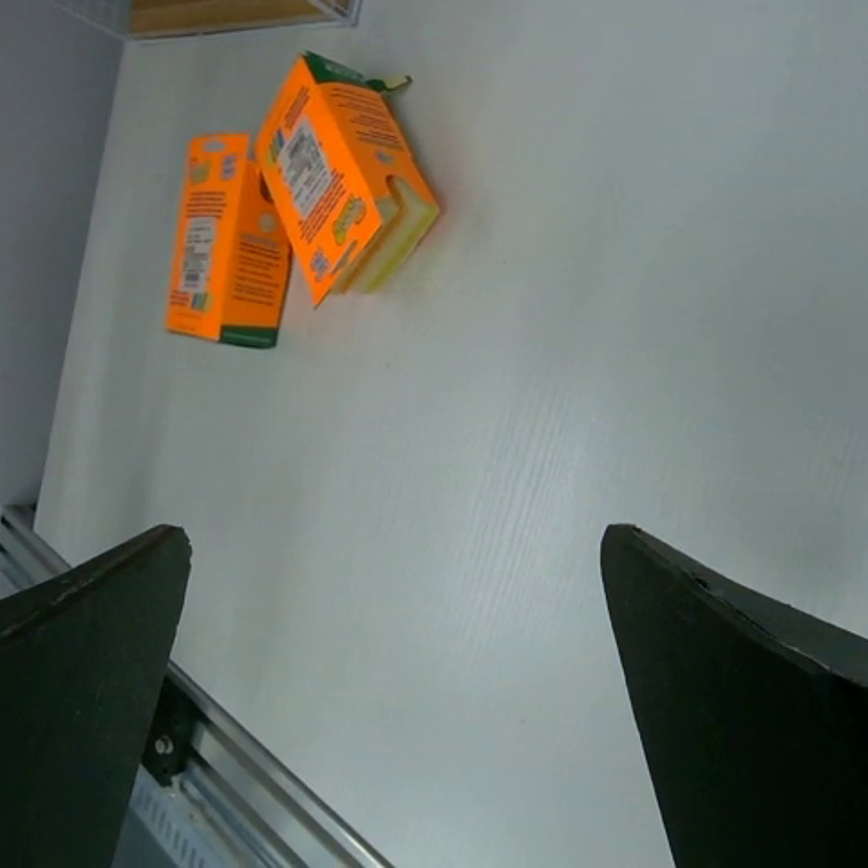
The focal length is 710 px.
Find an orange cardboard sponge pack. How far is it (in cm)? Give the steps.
Position in the image: (342, 176)
Edge pixels: (298, 62), (385, 276)
Size in pixels = √((385 − 298)² + (276 − 62)²) = 231 px
True size ≈ 12.5 cm
Depth = focal length × true size / size in pixels = 710 × 12.5 / 231 = 38.4 cm
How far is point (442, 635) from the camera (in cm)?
37.6
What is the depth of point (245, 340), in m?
0.460
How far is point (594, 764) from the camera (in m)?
0.317
